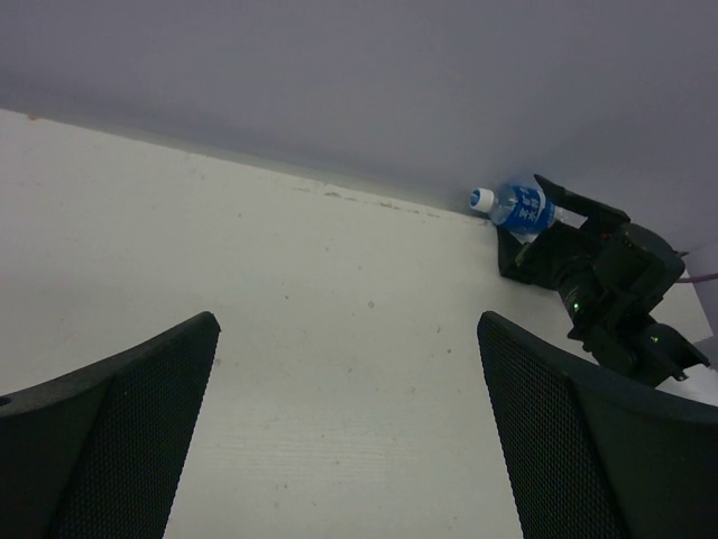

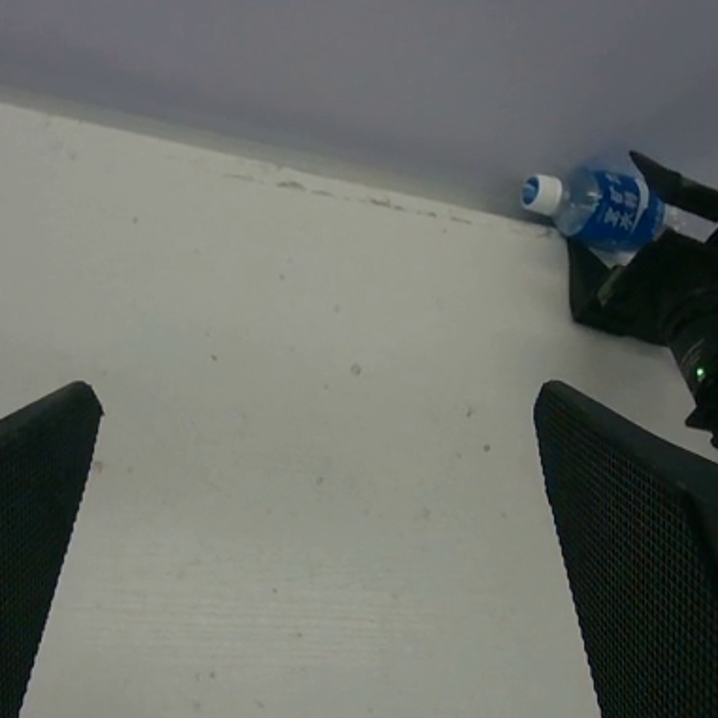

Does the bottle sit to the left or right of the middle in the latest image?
right
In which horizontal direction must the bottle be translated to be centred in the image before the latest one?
left
